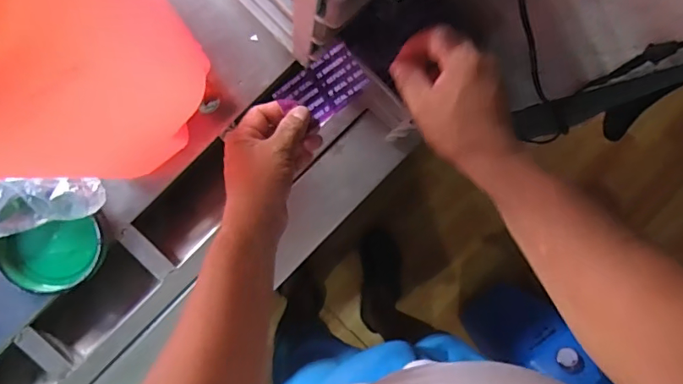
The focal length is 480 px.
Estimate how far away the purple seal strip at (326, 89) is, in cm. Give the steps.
Edge pixels: (275, 99), (344, 44)
Actual span: about 8.0 cm
Apparent span = sqrt((344 - 275)^2 + (99 - 44)^2) = 88 px
Distance from the camera = focal length * actual span / apparent span = 480 * 8.0 / 88 = 43.6 cm
